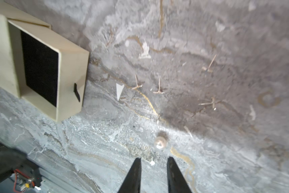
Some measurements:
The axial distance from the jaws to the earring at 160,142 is 3.3 cm.
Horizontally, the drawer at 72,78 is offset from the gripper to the left.
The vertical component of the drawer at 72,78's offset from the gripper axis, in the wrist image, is 5.5 cm up.
